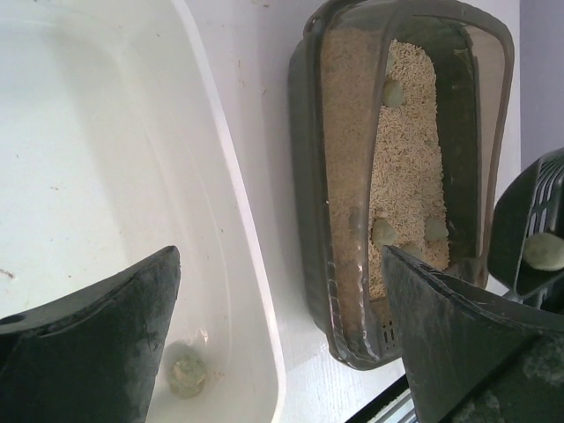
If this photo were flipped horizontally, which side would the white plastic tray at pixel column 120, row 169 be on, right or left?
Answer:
right
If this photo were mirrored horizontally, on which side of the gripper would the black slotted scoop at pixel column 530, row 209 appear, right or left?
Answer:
left
